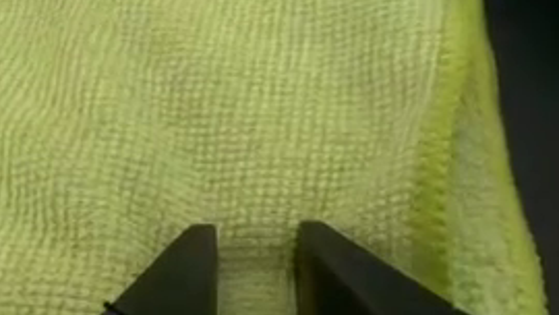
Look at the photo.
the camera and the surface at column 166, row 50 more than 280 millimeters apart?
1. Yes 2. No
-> 2
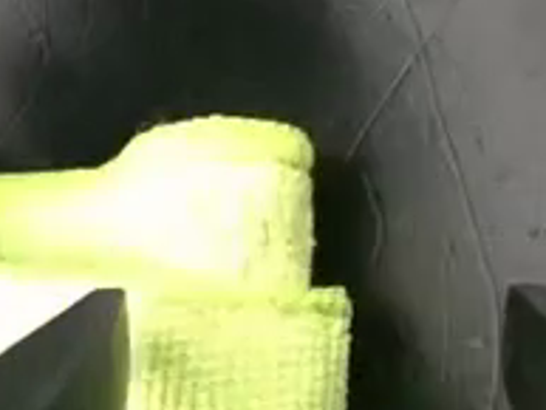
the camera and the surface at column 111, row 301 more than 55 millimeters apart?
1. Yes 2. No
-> 1
